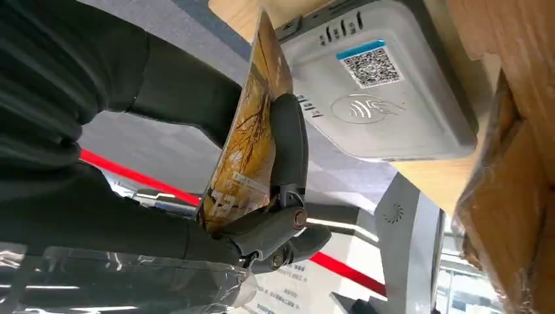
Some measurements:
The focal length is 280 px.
The estimated depth of the point at (x=517, y=275) from the camera is 10.2 centimeters.
